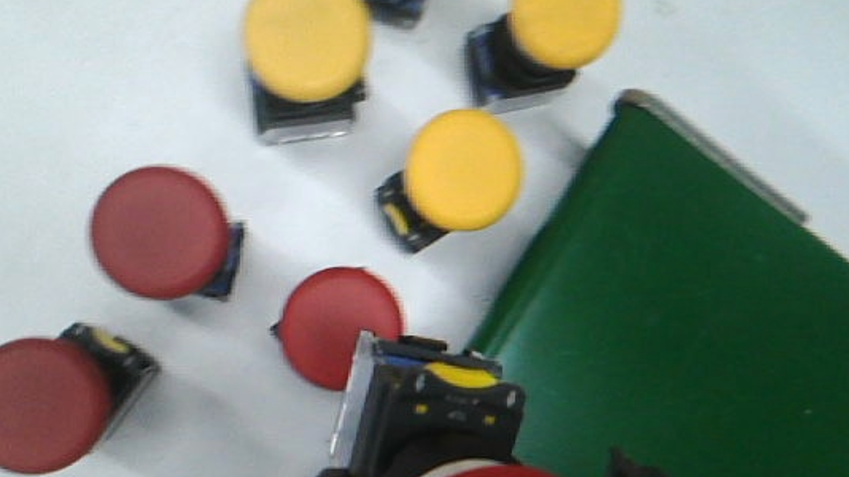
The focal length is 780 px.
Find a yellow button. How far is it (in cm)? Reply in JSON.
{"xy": [307, 42], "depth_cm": 23.6}
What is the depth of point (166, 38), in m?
0.298
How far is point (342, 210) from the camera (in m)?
0.315
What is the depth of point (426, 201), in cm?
24.7
